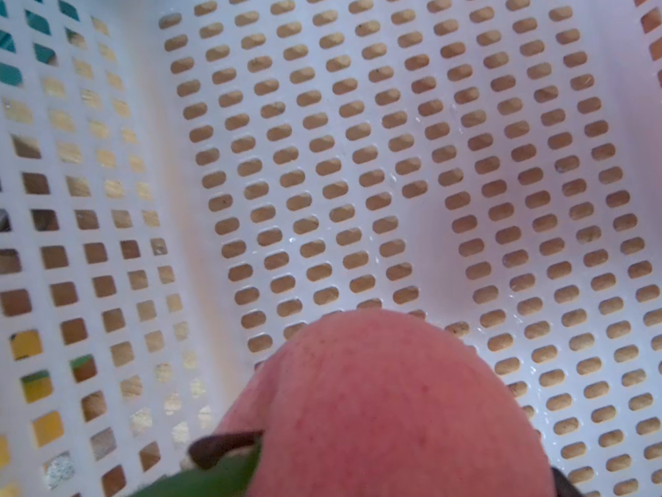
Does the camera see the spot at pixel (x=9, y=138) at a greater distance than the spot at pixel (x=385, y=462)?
Yes.
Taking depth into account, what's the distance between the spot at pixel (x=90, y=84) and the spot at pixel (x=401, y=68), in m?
About 0.119 metres.
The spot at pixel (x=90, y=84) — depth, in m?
Its depth is about 0.168 metres.
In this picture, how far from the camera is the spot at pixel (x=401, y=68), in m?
Its depth is about 0.186 metres.
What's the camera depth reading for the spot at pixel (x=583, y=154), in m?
Depth: 0.176 metres.
